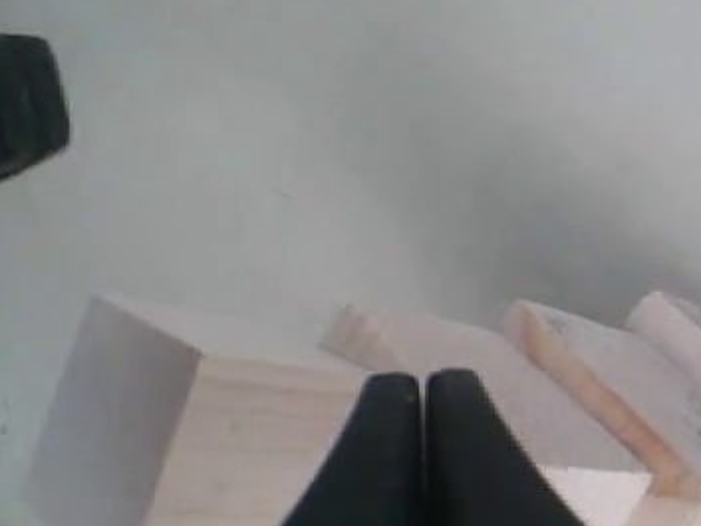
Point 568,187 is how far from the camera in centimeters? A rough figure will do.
39 centimeters

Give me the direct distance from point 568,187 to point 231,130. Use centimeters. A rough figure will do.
24 centimeters

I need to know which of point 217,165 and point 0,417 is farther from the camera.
point 0,417

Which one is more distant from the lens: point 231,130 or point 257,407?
point 231,130

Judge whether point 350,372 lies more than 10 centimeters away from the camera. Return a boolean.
true

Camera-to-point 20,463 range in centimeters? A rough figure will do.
64 centimeters

